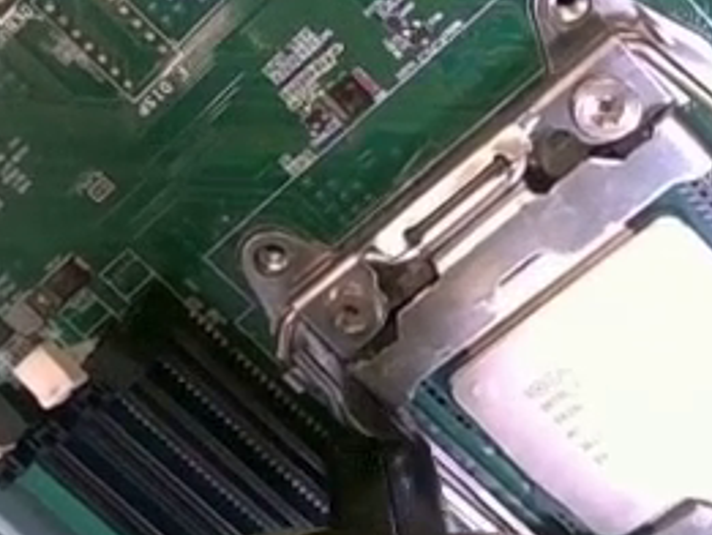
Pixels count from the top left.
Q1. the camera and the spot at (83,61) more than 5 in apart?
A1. yes

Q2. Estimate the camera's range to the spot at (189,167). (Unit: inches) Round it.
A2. Depth: 6 in.

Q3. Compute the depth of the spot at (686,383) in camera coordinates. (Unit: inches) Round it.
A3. The depth is 6 in.

